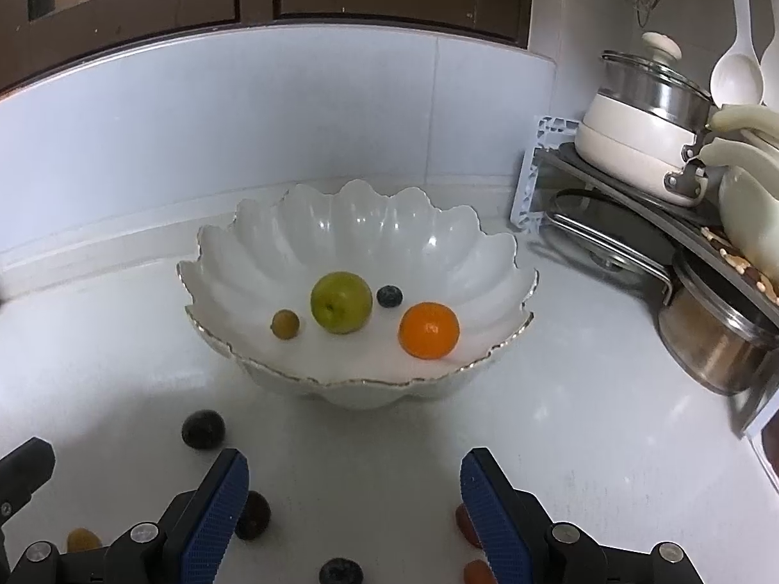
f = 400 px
Query: If the wrist turned the camera toward the white scalloped bowl at (257, 266), would it be turning right or left?
Result: left
Query: Would a small pan to the left move the white scalloped bowl at (257, 266) closer to the edge of the picture?
Result: no
